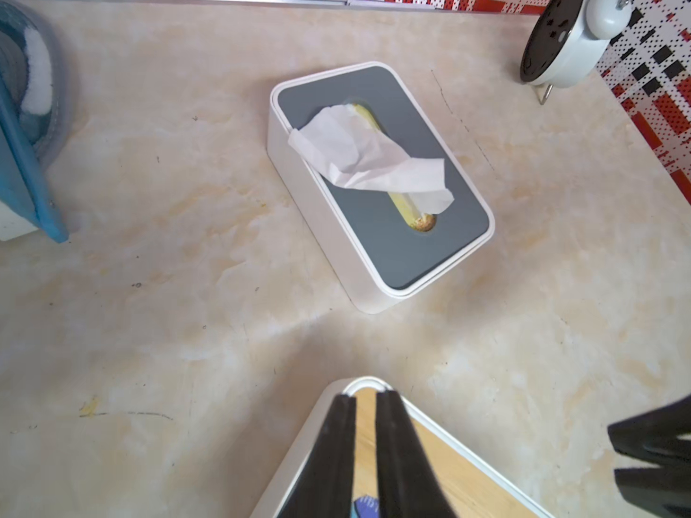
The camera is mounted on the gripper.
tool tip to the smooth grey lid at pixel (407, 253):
14.0 cm.
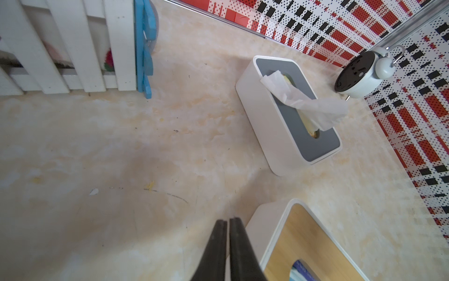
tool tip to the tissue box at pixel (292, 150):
15.5 cm.
